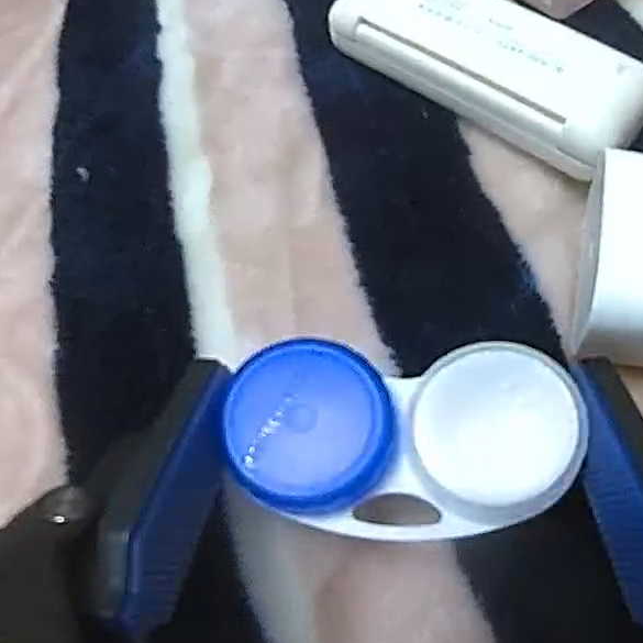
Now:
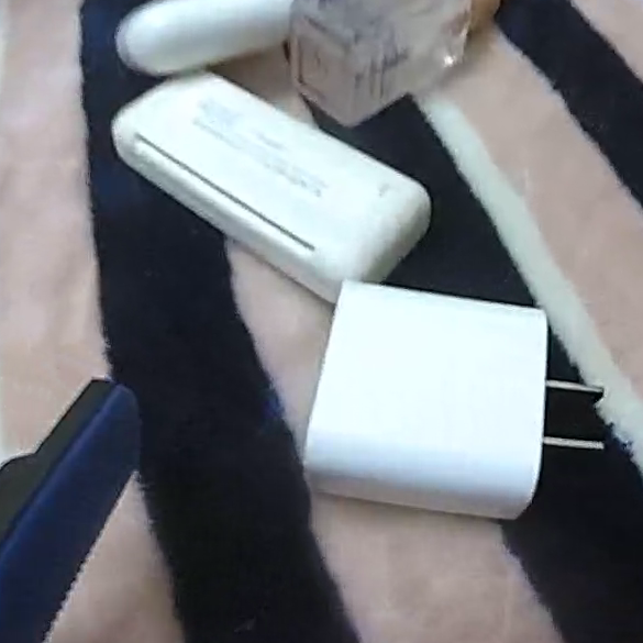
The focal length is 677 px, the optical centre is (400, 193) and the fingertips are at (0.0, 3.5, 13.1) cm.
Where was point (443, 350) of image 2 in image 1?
out of view
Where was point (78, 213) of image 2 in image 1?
[295, 99]
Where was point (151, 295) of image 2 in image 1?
[386, 174]
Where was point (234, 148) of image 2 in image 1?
[467, 30]
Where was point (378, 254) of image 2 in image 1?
[623, 128]
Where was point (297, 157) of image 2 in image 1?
[531, 39]
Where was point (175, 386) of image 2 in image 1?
[420, 262]
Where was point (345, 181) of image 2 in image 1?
[583, 61]
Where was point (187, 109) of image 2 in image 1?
out of view
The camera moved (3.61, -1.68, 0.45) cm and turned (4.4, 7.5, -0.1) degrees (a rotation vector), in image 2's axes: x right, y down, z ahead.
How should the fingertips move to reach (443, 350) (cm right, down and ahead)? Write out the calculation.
In image 1: out of view, so can't triangulate
Depth: about 12.6 cm
Right of the camera = (x - centre x) * depth / focal length = (443 - 400) * 12.6 / 677 = 0.8 cm
Down from the camera = (y - centre y) * depth / focal length = (350 - 193) * 12.6 / 677 = 2.9 cm
Offset = (right, down, depth) - fingertips = (0.8, 2.9, 12.6) - (0.0, 3.5, 13.1) = (0.8, -0.6, -0.5) cm
Would closing now pinch that exact spot? yes
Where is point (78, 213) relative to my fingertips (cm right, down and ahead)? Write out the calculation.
In image 1: (295, 99)
Lens distortion: too large to triangulate
Depth: about 16.5 cm
Right of the camera: about -8.5 cm
Down from the camera: about 0.5 cm
Offset = (right, down, depth) - fingertips = (-8.5, 0.5, 16.5) - (0.0, 3.5, 13.1) = (-8.5, -3.0, 3.4) cm
Would closing now pinch that exact spot? no
